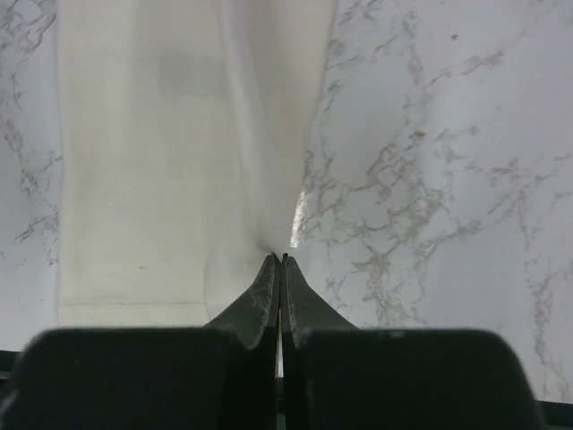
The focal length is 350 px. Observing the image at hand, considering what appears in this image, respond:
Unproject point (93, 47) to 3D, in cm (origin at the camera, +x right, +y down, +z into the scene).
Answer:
(-13.8, -12.2, 25.0)

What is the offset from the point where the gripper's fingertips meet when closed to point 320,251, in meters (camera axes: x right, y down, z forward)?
(0.032, 0.009, 0.146)

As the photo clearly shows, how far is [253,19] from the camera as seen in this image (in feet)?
0.844

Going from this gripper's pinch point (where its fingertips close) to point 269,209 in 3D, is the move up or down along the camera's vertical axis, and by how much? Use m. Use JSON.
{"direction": "up", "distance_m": 0.026}

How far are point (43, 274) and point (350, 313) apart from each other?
0.831ft

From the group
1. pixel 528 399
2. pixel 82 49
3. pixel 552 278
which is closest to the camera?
pixel 528 399

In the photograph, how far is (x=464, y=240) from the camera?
308mm

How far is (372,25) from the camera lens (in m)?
0.270

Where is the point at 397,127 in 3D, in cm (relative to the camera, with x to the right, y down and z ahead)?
(9.2, -7.2, 28.5)

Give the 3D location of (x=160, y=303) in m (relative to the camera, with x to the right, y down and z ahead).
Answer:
(-0.102, 0.072, 0.287)

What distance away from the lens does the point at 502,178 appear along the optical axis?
303 millimetres

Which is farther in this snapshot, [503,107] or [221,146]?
[503,107]

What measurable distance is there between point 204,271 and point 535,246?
0.979ft

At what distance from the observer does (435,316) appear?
317mm

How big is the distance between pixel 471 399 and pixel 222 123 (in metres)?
0.263

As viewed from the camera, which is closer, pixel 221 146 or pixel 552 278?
pixel 221 146

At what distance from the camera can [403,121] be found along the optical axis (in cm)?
28.5

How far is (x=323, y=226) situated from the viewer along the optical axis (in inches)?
11.48

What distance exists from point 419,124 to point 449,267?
0.128 meters

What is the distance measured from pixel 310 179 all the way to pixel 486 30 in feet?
0.615

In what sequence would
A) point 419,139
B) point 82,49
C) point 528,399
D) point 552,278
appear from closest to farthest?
point 528,399 → point 82,49 → point 419,139 → point 552,278

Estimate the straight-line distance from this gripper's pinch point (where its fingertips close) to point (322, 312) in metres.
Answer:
0.063

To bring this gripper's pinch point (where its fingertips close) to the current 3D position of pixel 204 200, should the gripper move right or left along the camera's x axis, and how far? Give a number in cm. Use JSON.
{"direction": "left", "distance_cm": 6.2}

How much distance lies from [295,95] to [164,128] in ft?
0.341

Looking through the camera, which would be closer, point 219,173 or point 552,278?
point 219,173

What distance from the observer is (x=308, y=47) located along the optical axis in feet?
0.874

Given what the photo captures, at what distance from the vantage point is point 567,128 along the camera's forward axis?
0.303 meters
